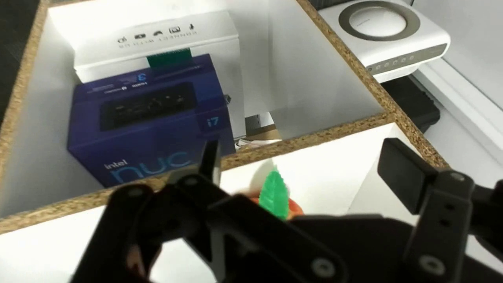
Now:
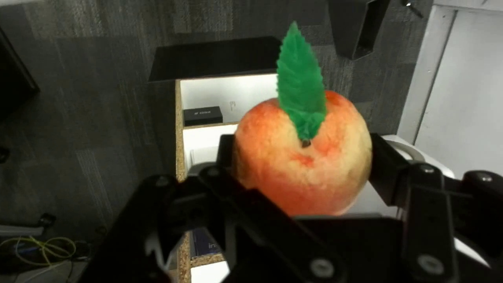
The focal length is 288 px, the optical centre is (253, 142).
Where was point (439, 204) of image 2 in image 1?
on the gripper
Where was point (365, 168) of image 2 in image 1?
moved
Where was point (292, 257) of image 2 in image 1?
on the gripper
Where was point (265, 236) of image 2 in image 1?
on the gripper
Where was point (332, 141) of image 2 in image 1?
out of view
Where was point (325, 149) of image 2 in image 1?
out of view
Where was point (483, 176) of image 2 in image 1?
on the gripper
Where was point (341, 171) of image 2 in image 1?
out of view
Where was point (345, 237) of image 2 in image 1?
on the gripper
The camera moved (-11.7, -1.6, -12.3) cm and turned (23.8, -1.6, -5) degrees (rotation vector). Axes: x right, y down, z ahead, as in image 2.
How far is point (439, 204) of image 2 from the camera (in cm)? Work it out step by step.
Match in image 1: it moves with the camera, so can't triangulate
Depth ≈ 9.2 cm
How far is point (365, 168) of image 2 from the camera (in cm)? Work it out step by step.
Match in image 1: it moved, so can't triangulate
Depth ≈ 14.0 cm
